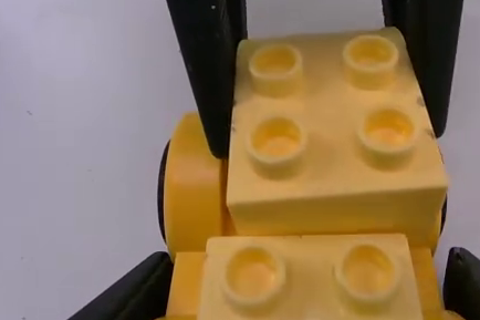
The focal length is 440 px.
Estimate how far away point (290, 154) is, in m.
0.07
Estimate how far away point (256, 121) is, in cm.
6.9
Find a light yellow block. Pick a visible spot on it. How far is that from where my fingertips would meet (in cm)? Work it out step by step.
Where the fingertips would meet: at (308, 274), depth ≈ 9.5 cm
Light yellow block: at (295, 305), depth ≈ 6.0 cm
Ahead = object depth - fingertip depth = 6.0 - 9.5 = -3.5 cm
Right of the fingertips ≈ -0.2 cm
Down from the fingertips ≈ -0.9 cm
Distance = √(ahead² + right² + down²) = √((-3.5)² + (-0.2)² + (-0.9)²) = 3.6 cm
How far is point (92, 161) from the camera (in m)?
0.13
